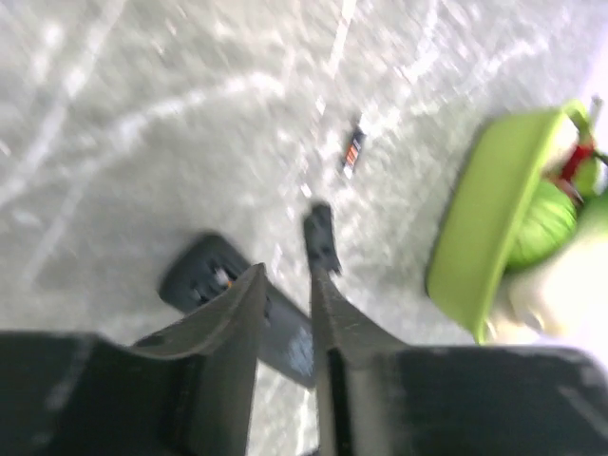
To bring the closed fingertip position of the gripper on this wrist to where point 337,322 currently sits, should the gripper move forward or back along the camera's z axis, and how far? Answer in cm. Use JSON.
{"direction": "back", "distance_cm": 6.0}

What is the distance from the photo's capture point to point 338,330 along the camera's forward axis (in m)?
0.085

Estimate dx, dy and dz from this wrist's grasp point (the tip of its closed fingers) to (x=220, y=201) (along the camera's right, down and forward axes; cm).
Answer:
(-4.1, -3.4, 6.3)

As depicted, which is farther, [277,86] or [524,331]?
[524,331]

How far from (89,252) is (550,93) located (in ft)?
2.047

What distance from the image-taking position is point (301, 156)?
244 mm

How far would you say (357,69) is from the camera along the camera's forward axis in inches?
10.01

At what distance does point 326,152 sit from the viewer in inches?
10.16

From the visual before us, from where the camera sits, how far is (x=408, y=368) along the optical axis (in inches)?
1.29

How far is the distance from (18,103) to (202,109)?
76mm

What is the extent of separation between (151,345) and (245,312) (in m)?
0.035

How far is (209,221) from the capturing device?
21.1 centimetres

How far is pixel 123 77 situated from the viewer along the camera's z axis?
15.9cm

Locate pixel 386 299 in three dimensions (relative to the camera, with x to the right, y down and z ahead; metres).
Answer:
(0.086, 0.071, 0.383)

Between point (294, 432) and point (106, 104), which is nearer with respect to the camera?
point (106, 104)

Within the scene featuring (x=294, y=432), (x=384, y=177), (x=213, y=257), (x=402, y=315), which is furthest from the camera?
(x=402, y=315)

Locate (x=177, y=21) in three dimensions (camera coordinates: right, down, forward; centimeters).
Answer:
(-5.7, -9.5, 16.7)

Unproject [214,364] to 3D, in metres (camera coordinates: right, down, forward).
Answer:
(-0.017, 0.025, 0.069)

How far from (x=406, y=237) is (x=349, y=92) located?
0.169 meters

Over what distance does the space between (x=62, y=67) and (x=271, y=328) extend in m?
0.182

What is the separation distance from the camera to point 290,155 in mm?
237

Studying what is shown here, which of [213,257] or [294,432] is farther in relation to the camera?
[294,432]

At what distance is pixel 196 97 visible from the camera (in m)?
0.184

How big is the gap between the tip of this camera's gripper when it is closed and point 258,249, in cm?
9.7

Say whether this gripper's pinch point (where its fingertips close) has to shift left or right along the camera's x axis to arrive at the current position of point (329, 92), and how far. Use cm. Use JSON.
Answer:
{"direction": "right", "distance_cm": 2.3}

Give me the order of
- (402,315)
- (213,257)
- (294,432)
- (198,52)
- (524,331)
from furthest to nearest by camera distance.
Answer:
(402,315)
(524,331)
(294,432)
(213,257)
(198,52)

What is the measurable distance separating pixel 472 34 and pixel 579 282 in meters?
0.245
